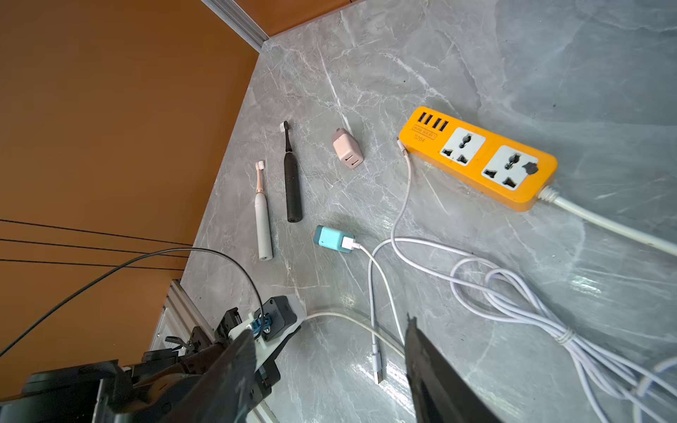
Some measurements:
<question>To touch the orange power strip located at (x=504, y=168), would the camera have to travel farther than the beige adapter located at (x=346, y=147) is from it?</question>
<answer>no</answer>
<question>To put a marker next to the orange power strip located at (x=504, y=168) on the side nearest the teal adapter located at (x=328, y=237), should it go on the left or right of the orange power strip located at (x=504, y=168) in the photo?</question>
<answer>left</answer>
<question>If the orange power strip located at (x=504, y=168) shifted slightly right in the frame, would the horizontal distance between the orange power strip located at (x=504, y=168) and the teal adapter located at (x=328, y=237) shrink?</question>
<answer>no</answer>
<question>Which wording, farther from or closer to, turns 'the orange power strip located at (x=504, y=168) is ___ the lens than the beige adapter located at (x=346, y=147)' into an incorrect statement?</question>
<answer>farther from</answer>
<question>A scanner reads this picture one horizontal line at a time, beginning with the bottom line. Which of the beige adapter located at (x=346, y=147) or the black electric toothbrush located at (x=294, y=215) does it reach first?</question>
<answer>the black electric toothbrush</answer>
